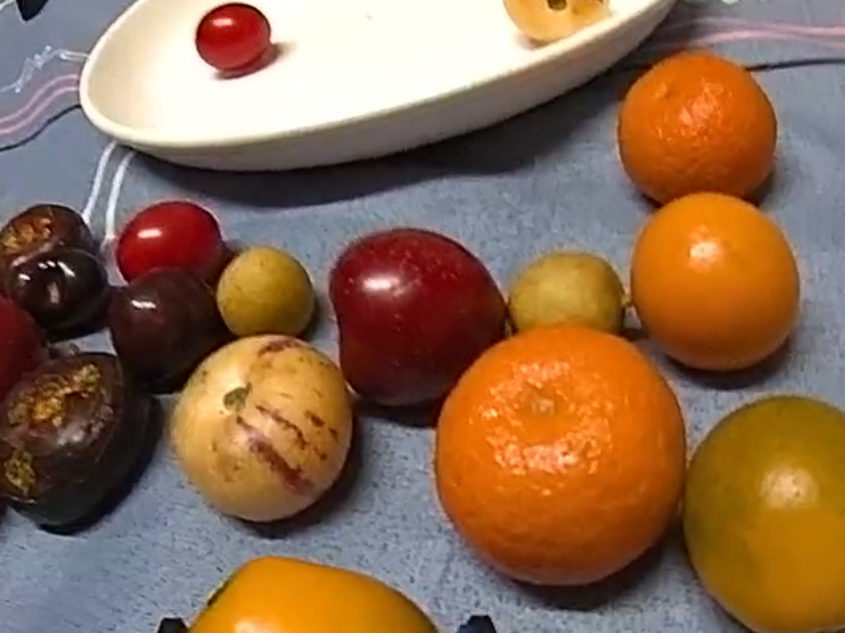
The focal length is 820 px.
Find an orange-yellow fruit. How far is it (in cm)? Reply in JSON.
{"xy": [560, 434], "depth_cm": 12.8}
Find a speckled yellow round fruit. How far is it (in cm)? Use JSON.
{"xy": [789, 494], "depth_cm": 11.0}
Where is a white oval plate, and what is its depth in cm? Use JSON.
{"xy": [397, 44], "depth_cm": 29.6}
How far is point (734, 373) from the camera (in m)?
0.162
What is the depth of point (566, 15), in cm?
24.2
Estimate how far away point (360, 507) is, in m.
0.173
